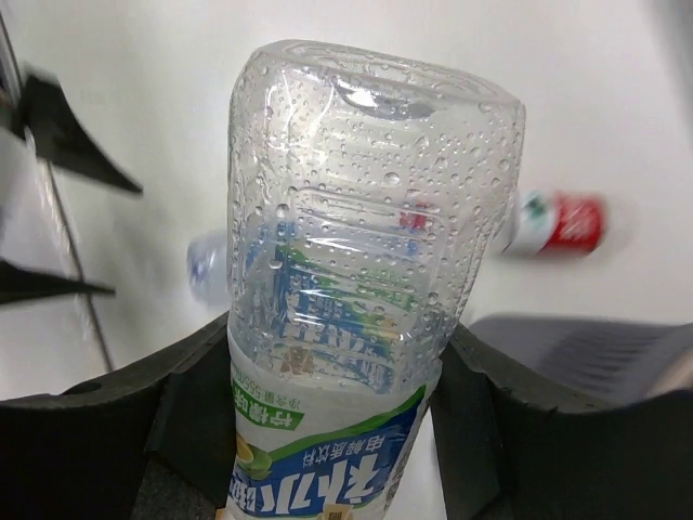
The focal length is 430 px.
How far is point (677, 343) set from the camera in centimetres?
17.7

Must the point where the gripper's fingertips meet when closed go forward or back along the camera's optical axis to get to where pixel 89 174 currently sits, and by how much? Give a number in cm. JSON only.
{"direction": "forward", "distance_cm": 17.7}

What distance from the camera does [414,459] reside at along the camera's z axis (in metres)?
0.46

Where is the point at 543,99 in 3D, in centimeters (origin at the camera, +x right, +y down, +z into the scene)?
(21.8, -18.4, 49.2)

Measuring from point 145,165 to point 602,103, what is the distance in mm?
527

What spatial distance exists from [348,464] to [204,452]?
0.03 m

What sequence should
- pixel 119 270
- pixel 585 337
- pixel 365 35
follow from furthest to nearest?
1. pixel 365 35
2. pixel 119 270
3. pixel 585 337

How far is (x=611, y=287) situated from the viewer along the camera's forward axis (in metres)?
0.48

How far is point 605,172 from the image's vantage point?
0.49 metres

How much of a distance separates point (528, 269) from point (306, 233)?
1.421 ft

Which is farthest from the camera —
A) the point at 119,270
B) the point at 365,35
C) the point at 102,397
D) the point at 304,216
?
the point at 365,35

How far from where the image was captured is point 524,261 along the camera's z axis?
0.48 meters

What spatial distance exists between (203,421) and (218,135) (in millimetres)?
424

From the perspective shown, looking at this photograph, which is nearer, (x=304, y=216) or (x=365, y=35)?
(x=304, y=216)

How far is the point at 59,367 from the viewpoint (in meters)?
0.43

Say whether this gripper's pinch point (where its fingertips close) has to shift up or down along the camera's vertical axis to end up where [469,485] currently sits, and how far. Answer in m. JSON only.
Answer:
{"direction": "down", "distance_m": 0.025}

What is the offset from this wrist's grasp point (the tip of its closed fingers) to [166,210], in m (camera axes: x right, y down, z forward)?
(-0.197, -0.069, 0.304)

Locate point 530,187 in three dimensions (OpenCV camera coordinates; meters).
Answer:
(0.199, -0.079, 0.484)

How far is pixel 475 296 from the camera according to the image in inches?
18.54

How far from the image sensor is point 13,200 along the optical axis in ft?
1.44

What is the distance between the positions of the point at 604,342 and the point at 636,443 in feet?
0.72

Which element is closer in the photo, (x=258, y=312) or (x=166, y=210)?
(x=258, y=312)

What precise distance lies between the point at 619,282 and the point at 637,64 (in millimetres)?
263

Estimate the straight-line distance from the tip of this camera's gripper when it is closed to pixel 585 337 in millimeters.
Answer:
178

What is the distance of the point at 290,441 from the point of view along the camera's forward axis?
0.10 metres

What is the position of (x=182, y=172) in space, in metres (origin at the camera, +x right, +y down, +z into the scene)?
(-0.187, -0.091, 0.457)

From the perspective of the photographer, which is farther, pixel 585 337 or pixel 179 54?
pixel 179 54
